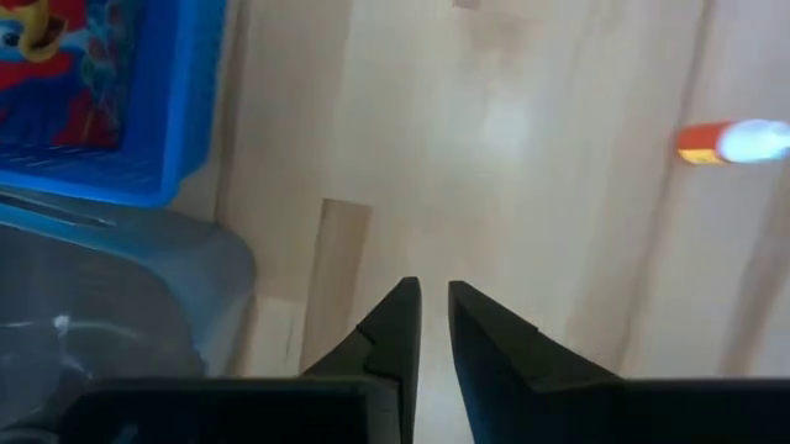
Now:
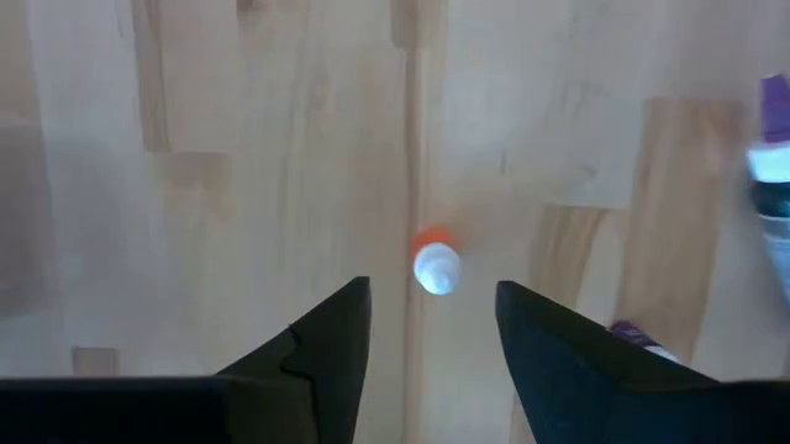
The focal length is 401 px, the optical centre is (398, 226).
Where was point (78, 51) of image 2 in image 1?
out of view
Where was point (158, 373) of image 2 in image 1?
[407, 236]
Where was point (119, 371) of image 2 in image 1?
[366, 230]
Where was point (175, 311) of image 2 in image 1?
[443, 172]
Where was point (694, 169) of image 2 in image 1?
out of view
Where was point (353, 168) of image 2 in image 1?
[649, 53]
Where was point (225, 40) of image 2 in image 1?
out of view
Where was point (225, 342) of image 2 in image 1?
[484, 211]
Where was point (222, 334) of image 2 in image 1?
[483, 203]
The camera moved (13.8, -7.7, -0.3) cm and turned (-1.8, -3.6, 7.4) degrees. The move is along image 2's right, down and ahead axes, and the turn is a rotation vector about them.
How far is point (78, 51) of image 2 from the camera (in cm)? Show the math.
Same point in image 1: out of view, so can't triangulate
Depth by eye: about 17.1 cm
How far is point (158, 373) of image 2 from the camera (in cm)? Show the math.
Same point in image 1: (407, 236)
Lens distortion: small
With the camera's turn undone = (407, 236) rotated by (1.8, 3.6, -7.4) degrees = (433, 221)
Parallax in x = 433 - 158 = 275 px
Pixels from centre = 433 - 398 = 35 px
Depth = (focal length * move right - pixels from centre * move ahead) / parallax = (401 * 13.8 - 35 * (-0.3)) / 275 = (5533.8 - (-10.5)) / 275 = 5544.3 / 275 = 20.2 cm
